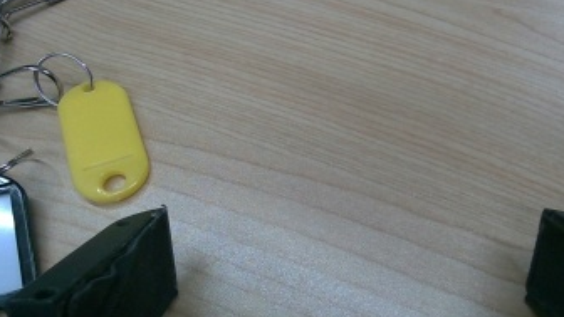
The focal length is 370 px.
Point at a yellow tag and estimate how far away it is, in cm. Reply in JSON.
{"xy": [108, 160], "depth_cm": 11.1}
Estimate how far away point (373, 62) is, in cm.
13.3
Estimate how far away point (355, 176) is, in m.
0.112
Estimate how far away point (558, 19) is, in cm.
14.5
